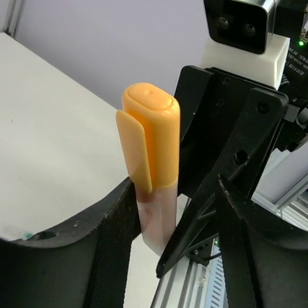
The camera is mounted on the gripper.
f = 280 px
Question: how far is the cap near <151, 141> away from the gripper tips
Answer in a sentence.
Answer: The Euclidean distance from the gripper fingertips to the cap near <151, 141> is 4.9 cm.

